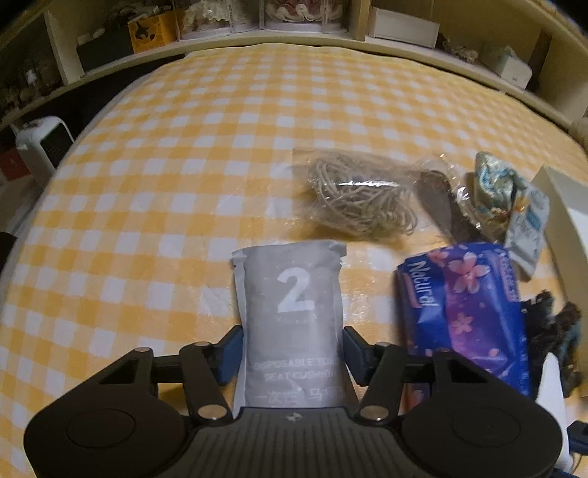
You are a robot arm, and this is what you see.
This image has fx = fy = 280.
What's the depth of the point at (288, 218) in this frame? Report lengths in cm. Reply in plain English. The z-distance from the camera to the point at (288, 218) is 20.5 cm.
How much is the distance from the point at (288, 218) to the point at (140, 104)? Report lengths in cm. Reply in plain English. A straight line from the point at (288, 218) to the point at (140, 104) would be 28.1 cm long.
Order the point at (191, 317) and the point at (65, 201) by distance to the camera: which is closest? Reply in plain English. In the depth comparison of the point at (191, 317) and the point at (65, 201), the closer one is the point at (191, 317).
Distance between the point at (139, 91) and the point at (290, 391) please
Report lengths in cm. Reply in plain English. distance from the point at (139, 91) to the point at (290, 391) is roughly 43.1 cm
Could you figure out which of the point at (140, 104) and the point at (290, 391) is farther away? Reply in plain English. Of the point at (140, 104) and the point at (290, 391), the more distant from the viewpoint is the point at (140, 104).
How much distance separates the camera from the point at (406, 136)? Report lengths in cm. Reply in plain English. Along the camera's viewing axis, the point at (406, 136) is 26.7 cm out.
